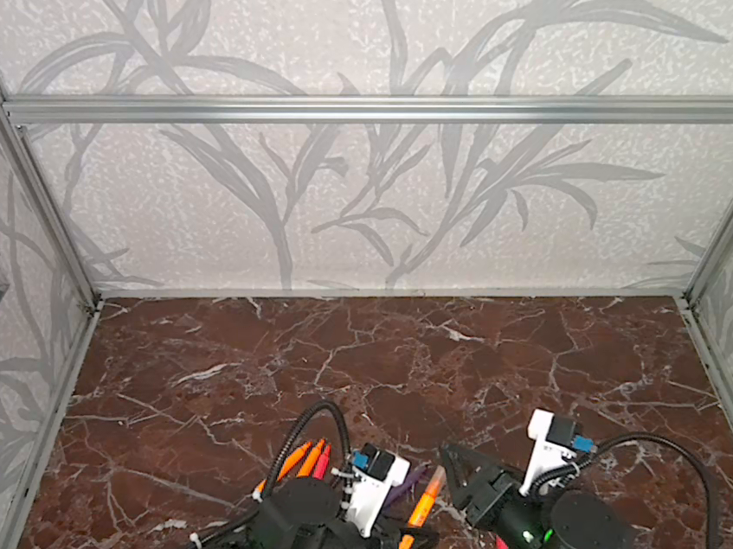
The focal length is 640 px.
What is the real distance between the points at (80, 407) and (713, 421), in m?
1.059
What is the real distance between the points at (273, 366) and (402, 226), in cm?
34.6
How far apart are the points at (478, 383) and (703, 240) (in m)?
0.516
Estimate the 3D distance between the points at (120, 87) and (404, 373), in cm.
63.8
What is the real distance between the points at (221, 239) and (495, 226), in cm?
50.6
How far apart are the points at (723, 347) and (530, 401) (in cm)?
42.7
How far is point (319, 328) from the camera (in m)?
1.195
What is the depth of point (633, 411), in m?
1.074
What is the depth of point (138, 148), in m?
1.035
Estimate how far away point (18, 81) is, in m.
0.944
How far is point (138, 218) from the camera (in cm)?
113.9
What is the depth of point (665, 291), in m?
1.278
